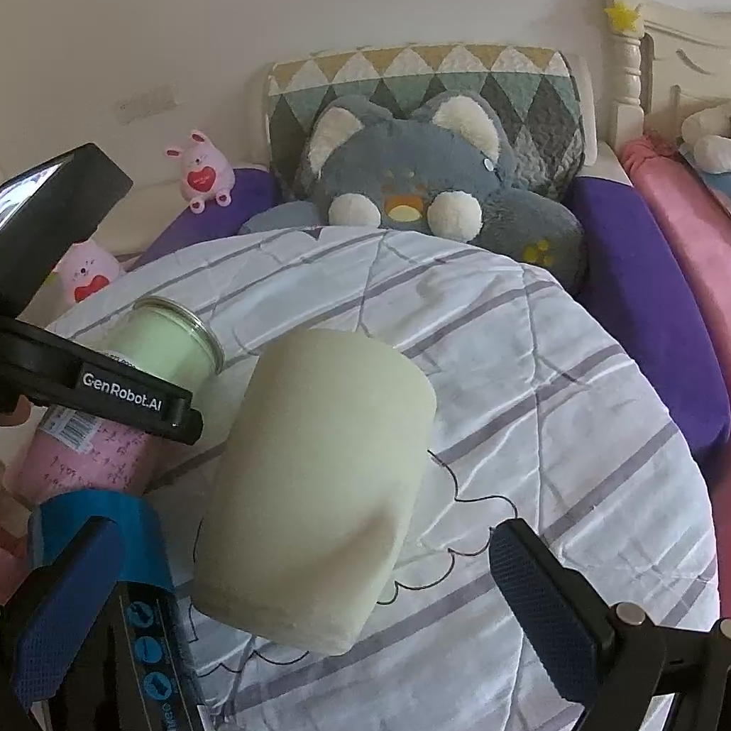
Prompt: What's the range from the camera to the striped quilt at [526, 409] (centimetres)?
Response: 19.4

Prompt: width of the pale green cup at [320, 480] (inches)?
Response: 2.7

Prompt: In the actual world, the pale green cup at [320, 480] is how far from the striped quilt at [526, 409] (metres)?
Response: 0.122

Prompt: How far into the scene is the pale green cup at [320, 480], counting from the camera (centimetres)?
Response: 13.1

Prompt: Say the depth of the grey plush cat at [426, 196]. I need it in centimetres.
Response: 65.8

